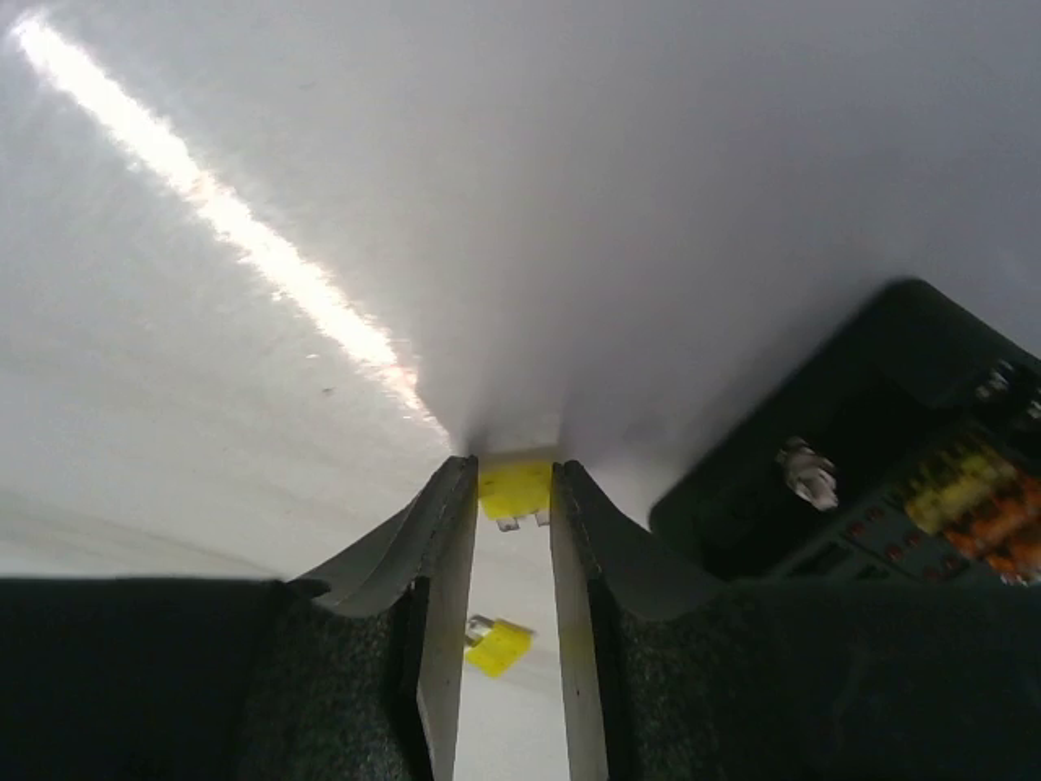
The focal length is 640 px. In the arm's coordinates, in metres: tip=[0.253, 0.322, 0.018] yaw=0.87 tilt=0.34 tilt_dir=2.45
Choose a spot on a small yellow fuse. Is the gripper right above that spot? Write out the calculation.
Small yellow fuse: pixel (518, 485)
Where the gripper would land: (500, 470)
Gap right in the picture: about 0.004 m
Gap up in the picture: about -0.005 m
Picture right, in the arm's axes = (cos(yaw), sin(yaw)) = (cos(0.87), sin(0.87)) = (0.645, 0.764)
Picture up, in the arm's axes = (-sin(yaw), cos(yaw)) = (-0.764, 0.645)
Move = gap right * picture right + gap up * picture up = 0.004 * (0.645, 0.764) + (-0.005) * (-0.764, 0.645) = (0.006, 0.000) m
Target = tip + move = (0.253, 0.322) + (0.006, 0.000) = (0.259, 0.322) m
Distance to move = sqrt(0.006^2 + 0.000^2) = 0.006 m
Lined up (within 0.02 m)? 0.006 < 0.02, so yes
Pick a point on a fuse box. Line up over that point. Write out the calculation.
Fuse box: pixel (911, 472)
Where the gripper would land: (500, 470)
Gap right in the picture: about 0.079 m
Gap up in the picture: about 0.016 m
Picture right, in the arm's axes = (cos(yaw), sin(yaw)) = (cos(0.87), sin(0.87)) = (0.645, 0.764)
Picture up, in the arm's axes = (-sin(yaw), cos(yaw)) = (-0.764, 0.645)
Move = gap right * picture right + gap up * picture up = 0.079 * (0.645, 0.764) + 0.016 * (-0.764, 0.645) = (0.039, 0.071) m
Target = tip + move = (0.253, 0.322) + (0.039, 0.071) = (0.292, 0.393) m
Distance to move = sqrt(0.039^2 + 0.071^2) = 0.081 m
Already lined up (within 0.02 m)? 0.081 >= 0.02, so no
